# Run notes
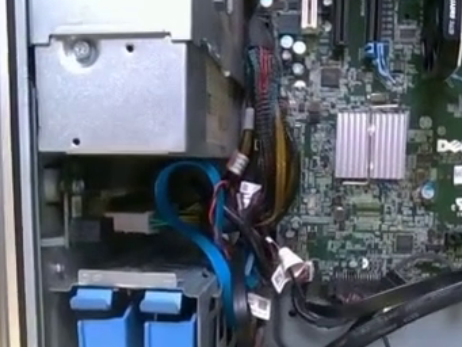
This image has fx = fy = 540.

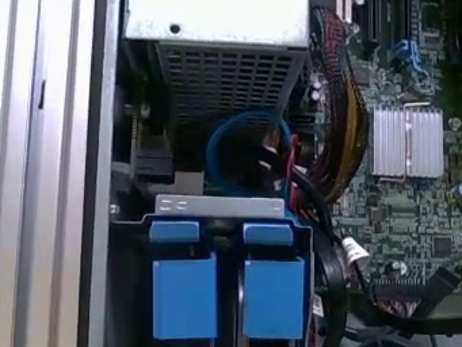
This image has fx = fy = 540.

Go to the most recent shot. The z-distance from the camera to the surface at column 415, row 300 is 30.7cm.
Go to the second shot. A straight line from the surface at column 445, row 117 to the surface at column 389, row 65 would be 4.8cm long.
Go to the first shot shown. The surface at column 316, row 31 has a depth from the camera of 34.1cm.
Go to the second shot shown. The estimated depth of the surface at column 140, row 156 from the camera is 20.0cm.
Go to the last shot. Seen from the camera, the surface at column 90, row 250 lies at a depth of 16.6cm.
